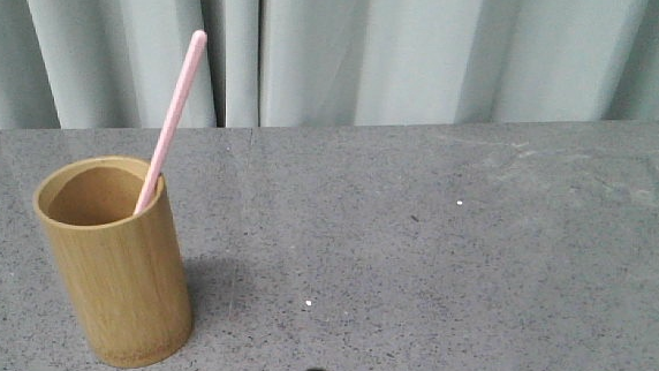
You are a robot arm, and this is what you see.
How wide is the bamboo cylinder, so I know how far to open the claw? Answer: 7.5 cm
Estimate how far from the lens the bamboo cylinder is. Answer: 34.2 cm
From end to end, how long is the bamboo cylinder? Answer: 14.8 cm
